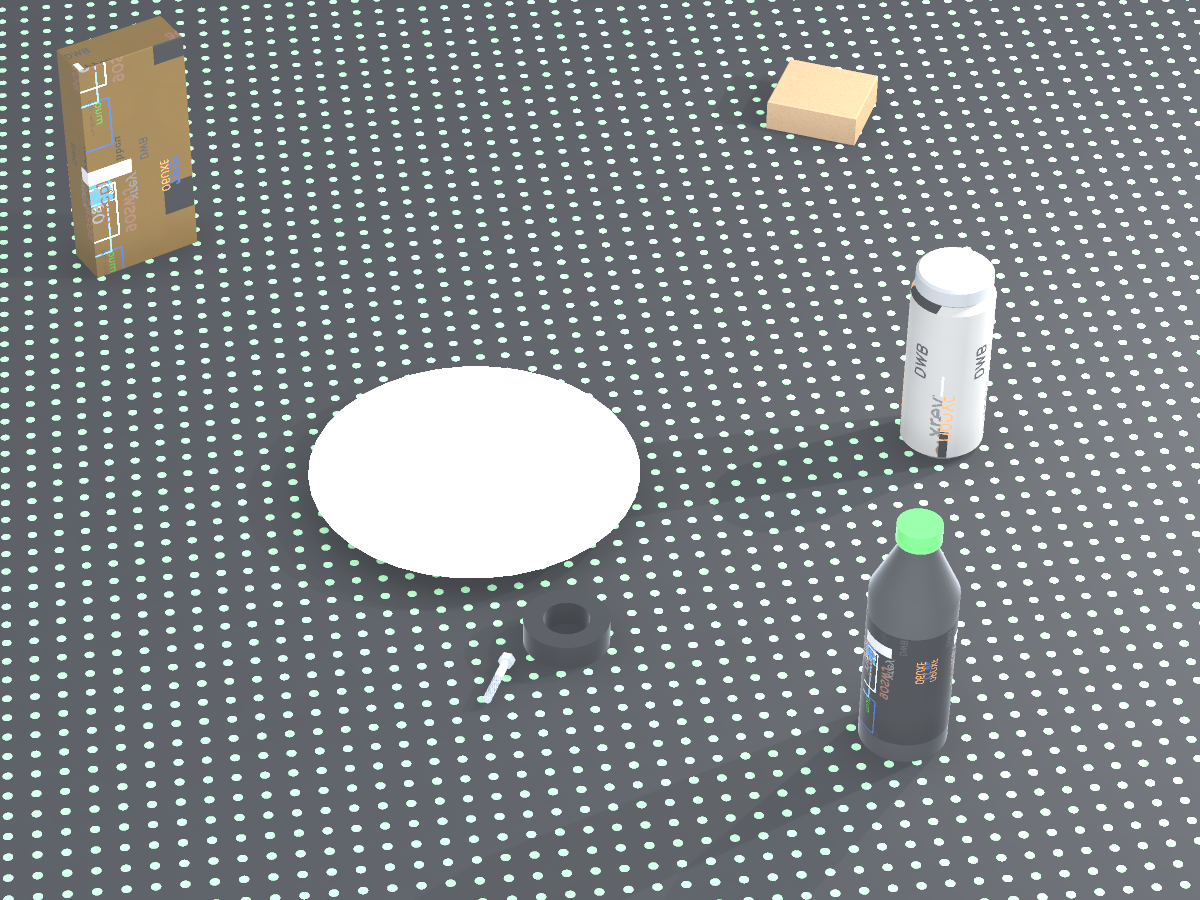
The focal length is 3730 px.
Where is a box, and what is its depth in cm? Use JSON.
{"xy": [822, 102], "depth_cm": 300.5}
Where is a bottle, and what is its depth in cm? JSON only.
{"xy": [910, 644], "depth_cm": 239.0}
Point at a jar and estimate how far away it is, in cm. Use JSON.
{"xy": [948, 352], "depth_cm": 263.0}
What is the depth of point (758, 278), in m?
2.866
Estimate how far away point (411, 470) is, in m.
2.676
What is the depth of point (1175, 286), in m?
2.864
